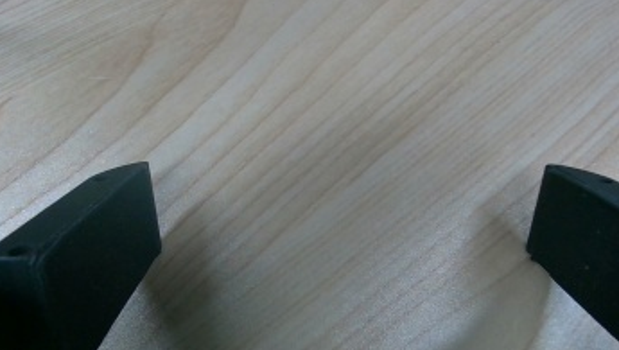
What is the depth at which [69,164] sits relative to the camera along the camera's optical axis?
11.6 centimetres

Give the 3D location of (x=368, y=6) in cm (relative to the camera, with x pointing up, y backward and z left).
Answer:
(6.3, -14.4, -2.2)

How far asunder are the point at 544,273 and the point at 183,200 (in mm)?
100

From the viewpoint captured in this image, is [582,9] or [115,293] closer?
[115,293]

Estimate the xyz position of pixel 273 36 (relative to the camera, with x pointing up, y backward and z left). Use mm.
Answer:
(49, -138, 13)

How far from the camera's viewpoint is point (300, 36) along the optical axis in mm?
138

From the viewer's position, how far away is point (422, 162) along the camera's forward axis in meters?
0.116

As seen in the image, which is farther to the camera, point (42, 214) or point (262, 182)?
point (262, 182)

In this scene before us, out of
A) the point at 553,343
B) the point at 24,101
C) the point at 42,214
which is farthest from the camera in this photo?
the point at 24,101

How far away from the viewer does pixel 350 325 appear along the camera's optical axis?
96 mm

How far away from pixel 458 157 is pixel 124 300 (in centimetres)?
9.6

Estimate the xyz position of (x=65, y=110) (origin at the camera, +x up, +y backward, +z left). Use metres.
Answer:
(0.021, -0.124, 0.078)

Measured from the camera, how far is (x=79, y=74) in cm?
13.0

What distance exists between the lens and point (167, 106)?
0.125 meters

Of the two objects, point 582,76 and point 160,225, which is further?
point 582,76

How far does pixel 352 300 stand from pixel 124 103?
0.307ft

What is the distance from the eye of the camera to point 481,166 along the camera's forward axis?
115mm

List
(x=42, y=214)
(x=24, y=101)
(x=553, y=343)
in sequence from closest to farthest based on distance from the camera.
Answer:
(x=42, y=214) → (x=553, y=343) → (x=24, y=101)

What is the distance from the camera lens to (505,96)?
127mm

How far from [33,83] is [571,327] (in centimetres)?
17.5

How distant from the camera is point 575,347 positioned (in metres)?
0.094

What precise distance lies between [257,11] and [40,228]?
10.9 cm

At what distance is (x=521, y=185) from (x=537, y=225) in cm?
2.8
